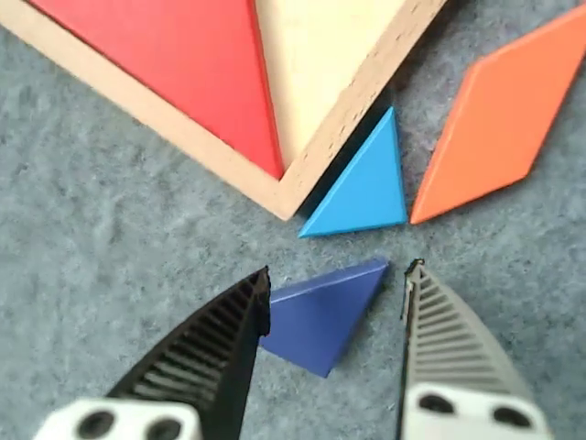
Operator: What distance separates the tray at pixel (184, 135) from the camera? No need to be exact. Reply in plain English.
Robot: In this image, the depth of the tray at pixel (184, 135) is roughly 13 cm.
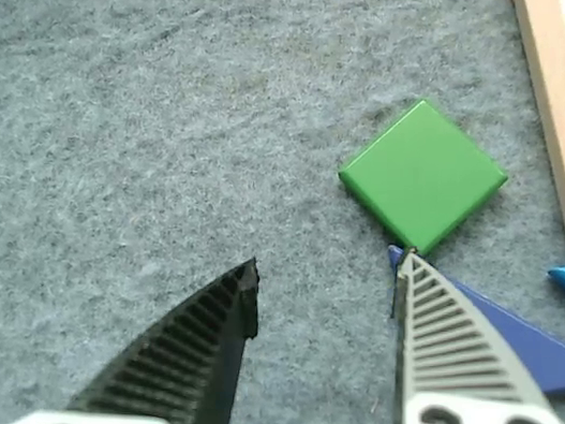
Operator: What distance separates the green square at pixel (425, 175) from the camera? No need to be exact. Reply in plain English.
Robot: In this image, the depth of the green square at pixel (425, 175) is roughly 14 cm.
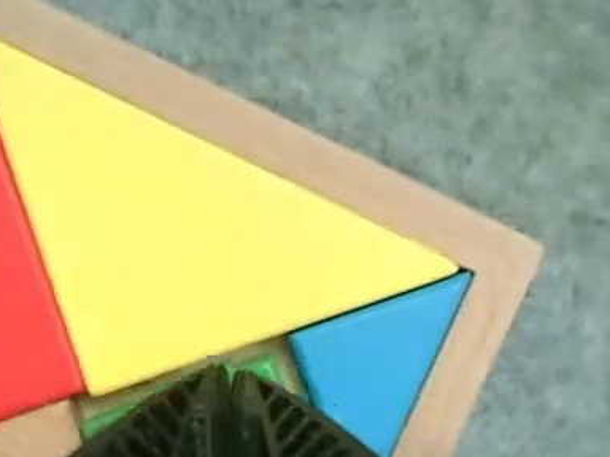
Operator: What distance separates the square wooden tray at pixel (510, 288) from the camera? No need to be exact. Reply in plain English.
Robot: In this image, the depth of the square wooden tray at pixel (510, 288) is roughly 13 cm.
